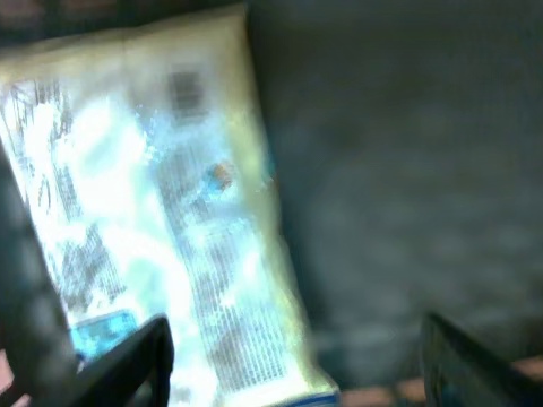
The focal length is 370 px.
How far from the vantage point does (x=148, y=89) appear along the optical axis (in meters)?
0.19

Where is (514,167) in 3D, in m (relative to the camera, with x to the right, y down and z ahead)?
(0.154, -0.023, 0.221)

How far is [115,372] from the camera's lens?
0.226 feet

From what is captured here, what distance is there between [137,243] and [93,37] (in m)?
0.11

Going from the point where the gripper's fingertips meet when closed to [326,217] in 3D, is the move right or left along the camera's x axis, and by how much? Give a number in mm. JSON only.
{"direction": "right", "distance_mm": 28}

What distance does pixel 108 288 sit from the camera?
0.20m

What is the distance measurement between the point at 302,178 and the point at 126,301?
0.12m

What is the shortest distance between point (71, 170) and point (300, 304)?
0.478 feet

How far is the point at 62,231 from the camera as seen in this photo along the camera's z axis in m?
0.19

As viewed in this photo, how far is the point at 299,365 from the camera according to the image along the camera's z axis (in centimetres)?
19.7

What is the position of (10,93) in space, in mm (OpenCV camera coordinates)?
(-129, -55, 191)

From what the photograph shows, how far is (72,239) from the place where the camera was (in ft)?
0.64

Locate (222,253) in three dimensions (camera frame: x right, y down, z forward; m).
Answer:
(-0.026, 0.027, 0.198)

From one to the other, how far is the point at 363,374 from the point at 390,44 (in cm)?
20.5

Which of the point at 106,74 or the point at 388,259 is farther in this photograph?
the point at 388,259

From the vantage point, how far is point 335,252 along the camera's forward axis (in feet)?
0.74

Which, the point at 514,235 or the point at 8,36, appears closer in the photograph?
the point at 8,36

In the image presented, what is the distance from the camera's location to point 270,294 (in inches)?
7.92

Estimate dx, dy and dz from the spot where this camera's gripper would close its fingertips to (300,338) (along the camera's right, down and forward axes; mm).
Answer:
(10, 41, 107)

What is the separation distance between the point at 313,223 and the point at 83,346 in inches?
5.64

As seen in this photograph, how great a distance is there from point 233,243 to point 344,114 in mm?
102

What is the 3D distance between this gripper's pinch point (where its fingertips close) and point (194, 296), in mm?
113

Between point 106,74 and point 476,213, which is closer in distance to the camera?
point 106,74

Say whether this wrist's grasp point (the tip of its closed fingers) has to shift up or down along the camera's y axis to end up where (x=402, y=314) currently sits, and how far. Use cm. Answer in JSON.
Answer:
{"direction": "down", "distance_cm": 3.8}

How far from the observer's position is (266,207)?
0.21 metres
